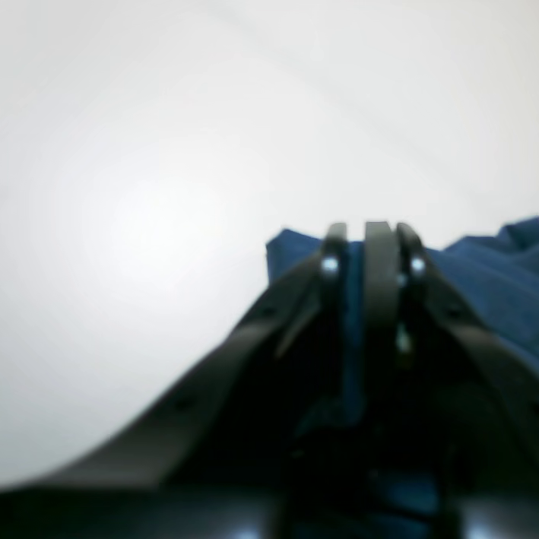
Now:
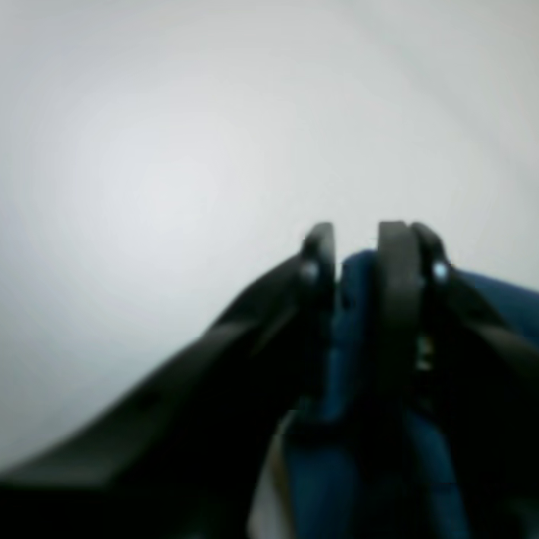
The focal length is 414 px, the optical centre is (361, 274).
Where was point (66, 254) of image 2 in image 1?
[76, 225]
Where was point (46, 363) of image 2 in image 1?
[67, 296]
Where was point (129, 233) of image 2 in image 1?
[120, 210]
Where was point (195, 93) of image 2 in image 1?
[162, 114]
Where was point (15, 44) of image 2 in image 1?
[33, 93]
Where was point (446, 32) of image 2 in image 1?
[355, 55]
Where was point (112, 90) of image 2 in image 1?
[102, 117]
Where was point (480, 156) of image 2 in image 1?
[388, 141]
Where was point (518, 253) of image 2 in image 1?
[425, 210]
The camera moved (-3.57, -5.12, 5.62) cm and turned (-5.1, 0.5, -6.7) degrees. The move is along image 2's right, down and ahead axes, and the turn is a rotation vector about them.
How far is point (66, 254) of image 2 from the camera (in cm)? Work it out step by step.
In image 1: (76, 225)
Lens distortion: small
Without the rotation = (76, 225) rotated by (5.1, -0.5, 6.7) degrees = (75, 153)
Disparity in y = 153 - 254 = -101 px
Pixels from centre = 153 - 274 = -121 px
Depth = (focal length · move down - pixels from centre · move ahead) / disparity = (414 · (-5.12) - (-121) · 5.62) / (-101) = (-2119.68 - (-680.02)) / (-101) = -1439.66 / (-101) = 14.3 cm
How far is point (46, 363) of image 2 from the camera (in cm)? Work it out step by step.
In image 1: (67, 296)
Lens distortion: small
Without the rotation = (67, 296) rotated by (5.1, -0.5, 6.7) degrees = (62, 224)
Disparity in y = 224 - 363 = -139 px
Pixels from centre = 224 - 274 = -50 px
Depth = (focal length · move down - pixels from centre · move ahead) / disparity = (414 · (-5.12) - (-50) · 5.62) / (-139) = (-2119.68 - (-281)) / (-139) = -1838.68 / (-139) = 13.2 cm
